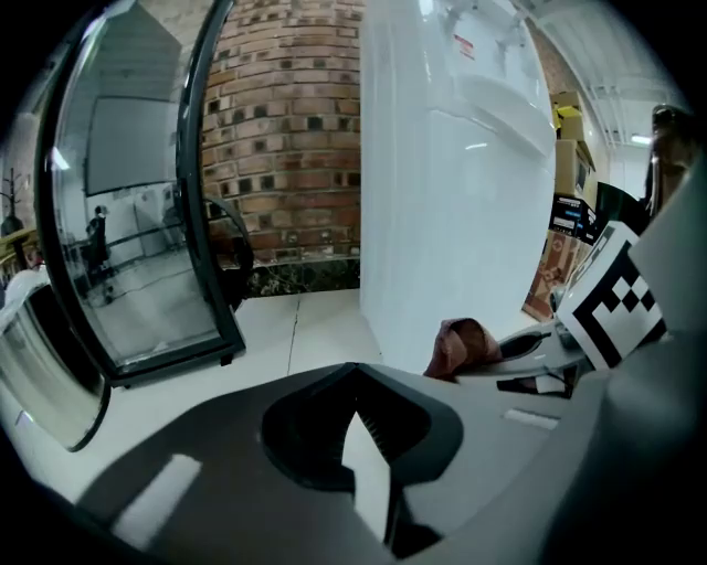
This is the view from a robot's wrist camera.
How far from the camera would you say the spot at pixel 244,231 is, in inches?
16.5 in
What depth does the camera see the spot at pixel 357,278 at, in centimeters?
61.0 cm
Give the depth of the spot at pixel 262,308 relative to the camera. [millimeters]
503 mm
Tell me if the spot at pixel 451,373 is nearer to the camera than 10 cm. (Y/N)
N
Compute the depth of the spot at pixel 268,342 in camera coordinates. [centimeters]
37.2 cm
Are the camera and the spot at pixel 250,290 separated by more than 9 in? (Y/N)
Y
